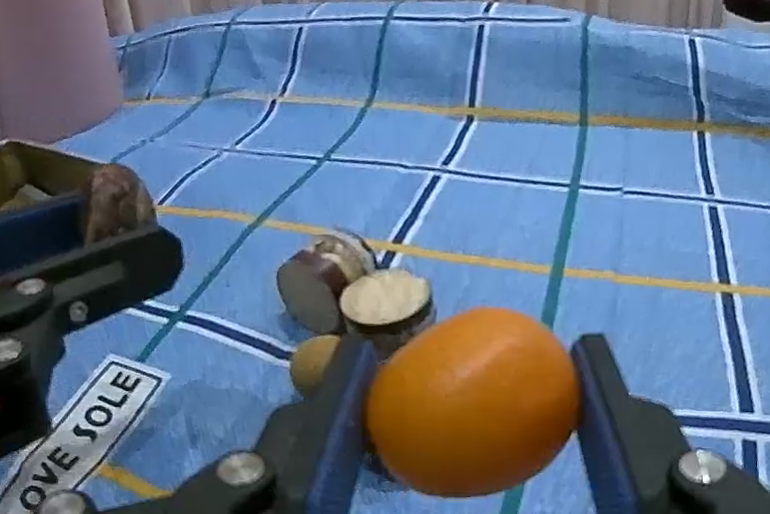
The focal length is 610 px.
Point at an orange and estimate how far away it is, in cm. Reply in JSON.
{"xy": [478, 401], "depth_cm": 9.7}
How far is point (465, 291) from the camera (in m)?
0.26
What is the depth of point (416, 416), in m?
0.10
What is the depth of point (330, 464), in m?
0.08
